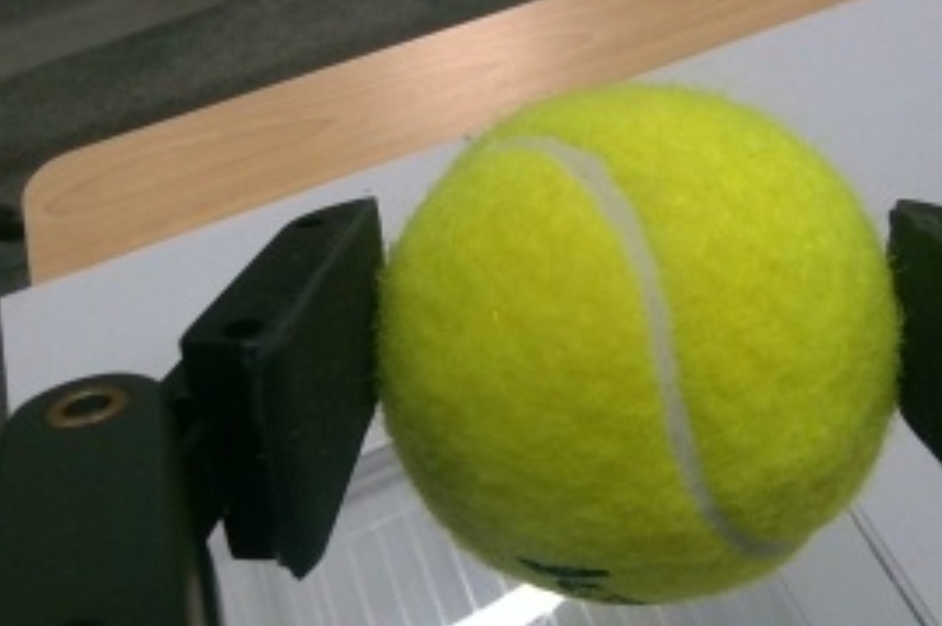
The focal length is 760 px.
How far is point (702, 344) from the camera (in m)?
0.06
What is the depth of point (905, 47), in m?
0.37
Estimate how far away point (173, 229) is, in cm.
35.2
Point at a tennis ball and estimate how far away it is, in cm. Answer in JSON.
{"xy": [639, 316], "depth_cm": 6.4}
